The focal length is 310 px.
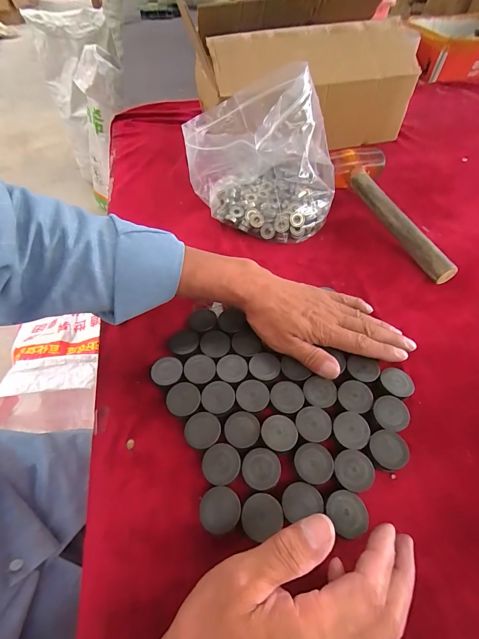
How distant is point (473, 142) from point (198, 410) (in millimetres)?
768

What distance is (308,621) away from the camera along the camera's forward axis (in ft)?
0.513

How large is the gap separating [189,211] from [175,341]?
258 millimetres

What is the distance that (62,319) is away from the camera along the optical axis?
0.932m

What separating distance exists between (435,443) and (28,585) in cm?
42.8

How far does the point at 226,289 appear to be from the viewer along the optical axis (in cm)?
30.2

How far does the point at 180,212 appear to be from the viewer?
0.508m

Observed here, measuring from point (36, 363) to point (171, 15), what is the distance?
1.796 metres

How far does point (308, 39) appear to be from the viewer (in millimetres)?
564

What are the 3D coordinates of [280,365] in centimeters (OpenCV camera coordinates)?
(4.3, 4.8, 31.8)

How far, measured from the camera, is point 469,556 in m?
0.239

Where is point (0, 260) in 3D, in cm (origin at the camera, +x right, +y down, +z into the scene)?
(-19.3, -4.8, 24.7)

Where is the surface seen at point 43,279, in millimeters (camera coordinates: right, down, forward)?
(-189, -38, 294)

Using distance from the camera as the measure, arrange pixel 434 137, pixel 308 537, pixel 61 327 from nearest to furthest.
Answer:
pixel 308 537 < pixel 434 137 < pixel 61 327

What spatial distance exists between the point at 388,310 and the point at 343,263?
0.089m

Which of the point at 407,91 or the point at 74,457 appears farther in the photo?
the point at 407,91

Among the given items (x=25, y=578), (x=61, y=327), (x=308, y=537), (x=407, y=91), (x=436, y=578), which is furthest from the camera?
(x=61, y=327)

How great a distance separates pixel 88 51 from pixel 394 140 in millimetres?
1194

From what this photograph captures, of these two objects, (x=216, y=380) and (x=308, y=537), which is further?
(x=216, y=380)

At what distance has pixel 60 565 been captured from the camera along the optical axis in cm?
35.3

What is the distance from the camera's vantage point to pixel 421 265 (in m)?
0.413

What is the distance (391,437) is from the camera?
0.901ft
